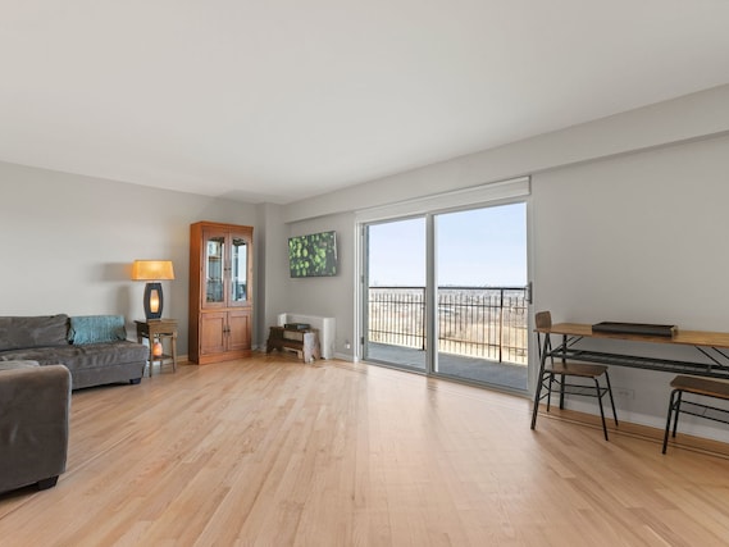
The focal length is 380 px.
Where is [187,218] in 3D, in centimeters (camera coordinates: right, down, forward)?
(-257, -80, 553)

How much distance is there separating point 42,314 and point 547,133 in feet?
18.5

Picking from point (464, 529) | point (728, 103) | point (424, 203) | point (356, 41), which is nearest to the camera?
point (464, 529)

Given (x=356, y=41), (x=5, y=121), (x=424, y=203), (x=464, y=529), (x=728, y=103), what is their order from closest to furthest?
(x=464, y=529), (x=356, y=41), (x=728, y=103), (x=5, y=121), (x=424, y=203)

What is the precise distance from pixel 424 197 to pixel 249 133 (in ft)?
6.69

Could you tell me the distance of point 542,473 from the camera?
86.6 inches

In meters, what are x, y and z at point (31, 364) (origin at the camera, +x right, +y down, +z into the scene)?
(-2.18, 0.59, 2.49)

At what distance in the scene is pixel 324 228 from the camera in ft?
19.0

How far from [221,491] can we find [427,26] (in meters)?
2.65

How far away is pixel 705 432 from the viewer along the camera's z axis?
2620 mm

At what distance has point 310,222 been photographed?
6.02 metres

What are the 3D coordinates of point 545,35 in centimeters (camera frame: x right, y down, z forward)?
(96, -126, 200)

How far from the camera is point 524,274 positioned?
372 cm

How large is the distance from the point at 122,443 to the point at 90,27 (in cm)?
253

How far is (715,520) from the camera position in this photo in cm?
176

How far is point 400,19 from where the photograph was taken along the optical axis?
1893 mm

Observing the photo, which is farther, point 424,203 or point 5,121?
point 424,203

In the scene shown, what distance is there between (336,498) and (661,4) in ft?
9.47

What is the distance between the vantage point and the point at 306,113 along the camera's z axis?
2.96 m

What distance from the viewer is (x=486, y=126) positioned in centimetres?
319

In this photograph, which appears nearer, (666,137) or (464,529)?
(464,529)

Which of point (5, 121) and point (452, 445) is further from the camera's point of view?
point (5, 121)

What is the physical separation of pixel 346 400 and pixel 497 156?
8.98ft
